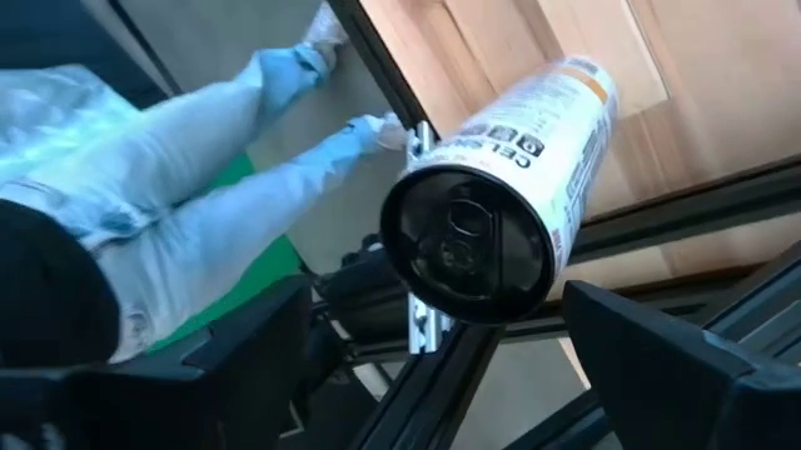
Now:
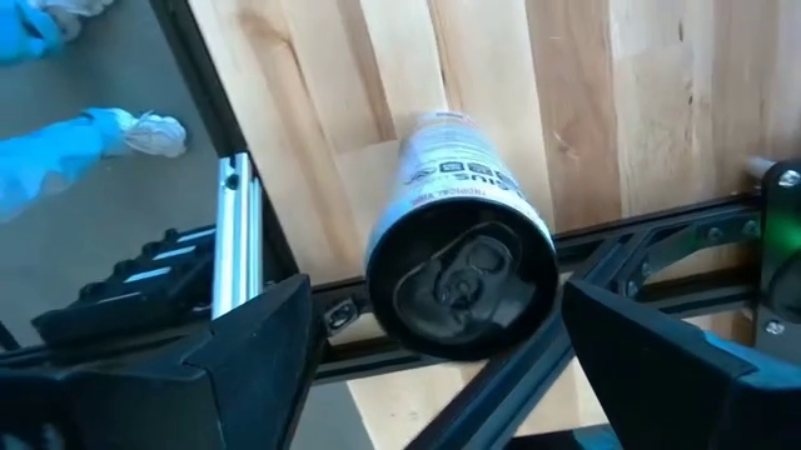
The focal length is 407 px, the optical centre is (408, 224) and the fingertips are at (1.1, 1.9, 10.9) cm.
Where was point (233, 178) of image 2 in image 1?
[418, 146]
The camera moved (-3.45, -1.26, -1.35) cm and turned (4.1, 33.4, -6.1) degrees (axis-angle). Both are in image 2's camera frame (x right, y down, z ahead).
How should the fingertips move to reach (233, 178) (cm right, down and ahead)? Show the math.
Same point in image 1: (418, 146)
Lens distortion: small
Without the rotation = (418, 146) rotated by (-4.1, -33.4, 6.1) degrees = (165, 153)
Shift in x = 165 - 233 = -68 px
Pixels from centre = 165 - 408 = -243 px
Depth = (focal length × move right - pixels from centre × move ahead) / shift = (407 × (-3.45) - (-243) × (-1.35)) / (-68) = (-1404.15 - 328.05) / (-68) = -1732.2 / (-68) = 25.5 cm
Right of the camera = (x - centre x) × depth / focal length = (233 - 408) × 25.5 / 407 = -11.0 cm
Down from the camera = (y - centre y) × depth / focal length = (178 - 224) × 25.5 / 407 = -2.9 cm
From the fingertips = (right, down, depth) - fingertips = (-11.0, -2.9, 25.5) - (1.1, 1.9, 10.9) = (-12.1, -4.8, 14.6) cm
Is that point where the fingertips would close? no
